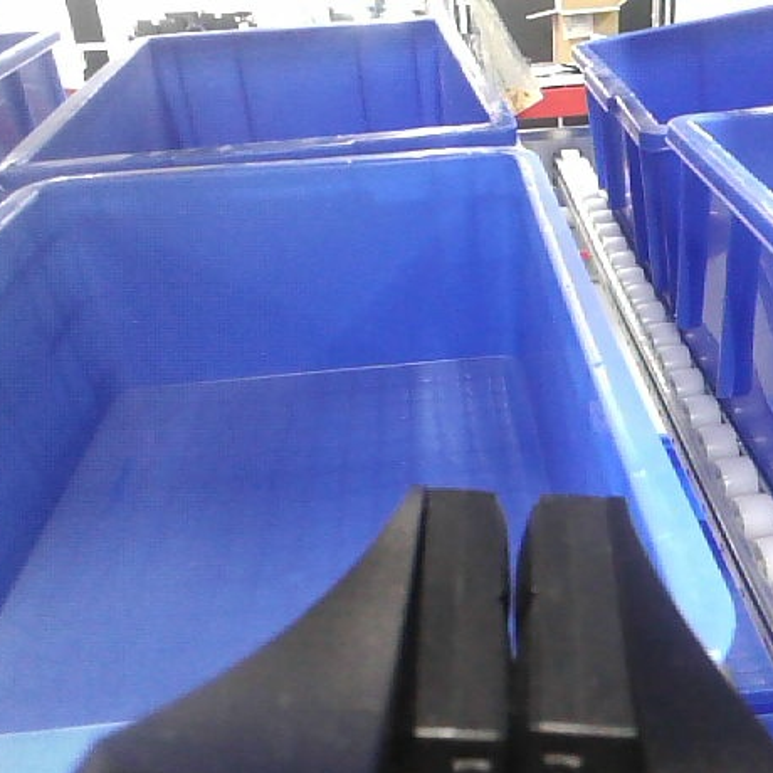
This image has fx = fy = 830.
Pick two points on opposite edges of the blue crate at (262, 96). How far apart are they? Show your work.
Physical size ≈ 35.5 cm
Edges: (56, 114), (481, 77)
Size in the image = √((481 − 56)² + (114 − 77)²) = 427 px
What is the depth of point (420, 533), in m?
0.106
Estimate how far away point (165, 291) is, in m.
0.577
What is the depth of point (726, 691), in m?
0.079
